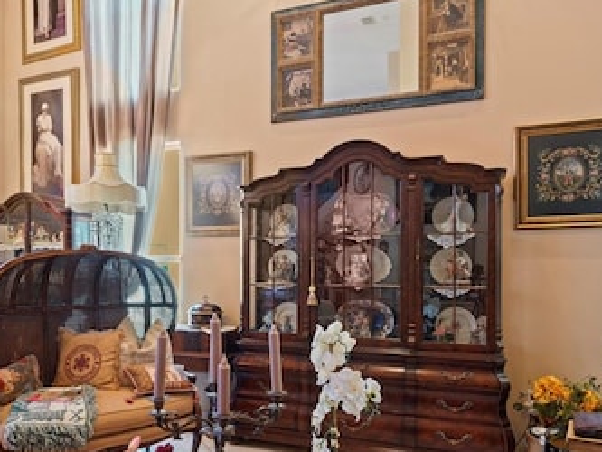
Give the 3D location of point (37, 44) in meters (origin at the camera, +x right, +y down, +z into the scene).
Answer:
(-2.60, -1.76, 5.27)

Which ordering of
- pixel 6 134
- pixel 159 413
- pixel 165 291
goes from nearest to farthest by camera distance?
pixel 159 413, pixel 165 291, pixel 6 134

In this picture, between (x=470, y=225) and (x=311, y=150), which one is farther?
(x=311, y=150)

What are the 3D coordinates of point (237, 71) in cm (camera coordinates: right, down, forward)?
(-53, -124, 444)

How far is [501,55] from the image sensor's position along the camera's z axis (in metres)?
3.72

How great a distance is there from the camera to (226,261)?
169 inches

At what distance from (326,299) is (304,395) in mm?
664

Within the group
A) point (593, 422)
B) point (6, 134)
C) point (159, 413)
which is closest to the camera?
point (159, 413)

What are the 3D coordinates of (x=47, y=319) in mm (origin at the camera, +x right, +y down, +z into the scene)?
(-1704, 627, 3424)

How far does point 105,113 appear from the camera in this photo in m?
4.69

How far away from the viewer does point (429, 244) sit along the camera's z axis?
11.4 ft

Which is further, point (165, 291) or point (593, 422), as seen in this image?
point (165, 291)

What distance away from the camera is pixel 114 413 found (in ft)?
9.18

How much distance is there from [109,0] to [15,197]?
6.28 feet

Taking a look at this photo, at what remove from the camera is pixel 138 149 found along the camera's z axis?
449 centimetres

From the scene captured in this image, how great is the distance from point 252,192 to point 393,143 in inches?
41.9

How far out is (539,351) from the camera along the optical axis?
3.47 metres

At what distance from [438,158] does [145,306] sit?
2.35m

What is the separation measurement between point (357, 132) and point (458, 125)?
0.70 m

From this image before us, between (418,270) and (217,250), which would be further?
(217,250)

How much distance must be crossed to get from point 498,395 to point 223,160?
2673 millimetres

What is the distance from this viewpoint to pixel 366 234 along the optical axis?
3.61m

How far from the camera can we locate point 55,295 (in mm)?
3502
